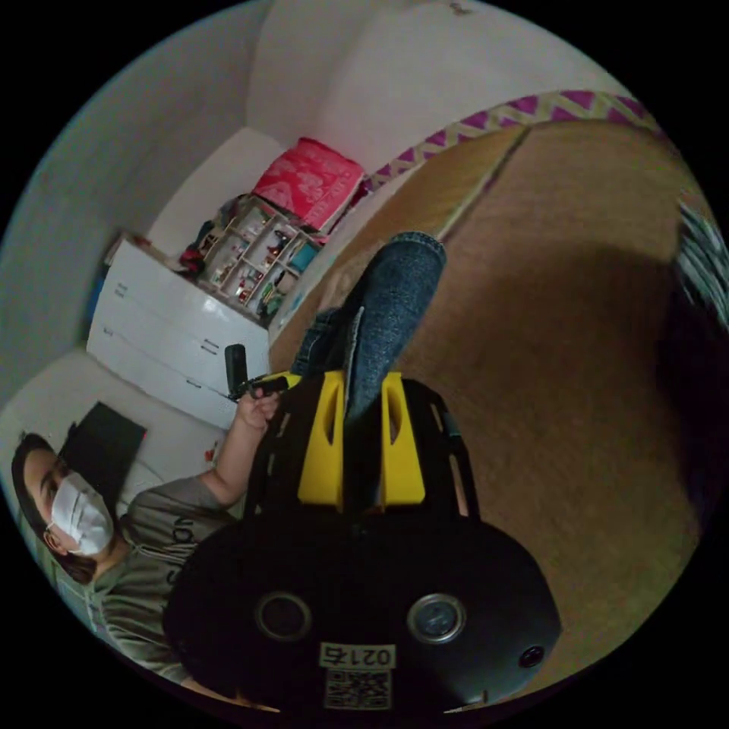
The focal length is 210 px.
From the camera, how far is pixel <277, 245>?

Approx. 272 cm

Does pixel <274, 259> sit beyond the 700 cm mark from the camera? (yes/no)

No

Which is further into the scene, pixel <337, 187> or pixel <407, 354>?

Pixel <337, 187>

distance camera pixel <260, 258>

Approx. 273 cm

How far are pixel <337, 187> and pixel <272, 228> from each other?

Approx. 111 cm

